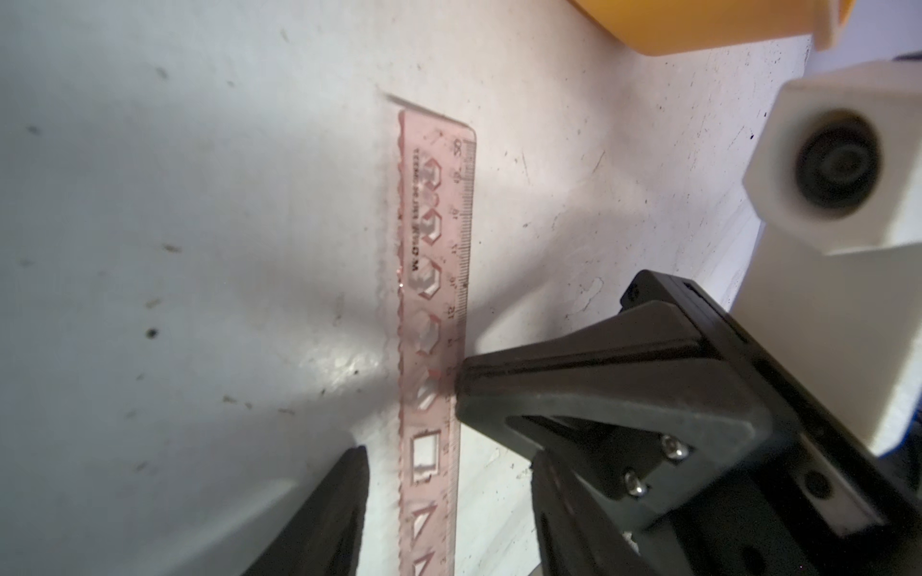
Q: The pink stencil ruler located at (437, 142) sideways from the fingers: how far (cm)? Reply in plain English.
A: Taken left-right from the claw, the pink stencil ruler is located 0.5 cm to the left.
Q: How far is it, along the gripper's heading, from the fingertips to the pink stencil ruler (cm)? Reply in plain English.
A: Counting only the direction the gripper points, the pink stencil ruler is ahead of the jaw tips by 3.7 cm.
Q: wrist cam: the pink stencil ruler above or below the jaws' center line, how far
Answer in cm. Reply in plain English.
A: To bring the jaws onto the pink stencil ruler vertically in the wrist view, the gripper should travel 8.0 cm up.
